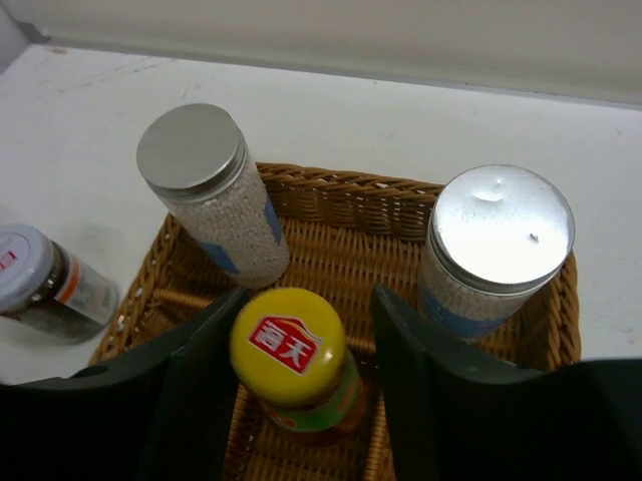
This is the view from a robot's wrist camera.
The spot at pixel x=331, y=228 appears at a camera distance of 35 centimetres.
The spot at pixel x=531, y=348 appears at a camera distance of 26 centimetres.
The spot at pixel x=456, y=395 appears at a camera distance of 5 centimetres.
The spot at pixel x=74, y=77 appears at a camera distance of 52 centimetres.
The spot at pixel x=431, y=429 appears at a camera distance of 6 centimetres.
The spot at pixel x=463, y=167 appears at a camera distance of 38 centimetres.
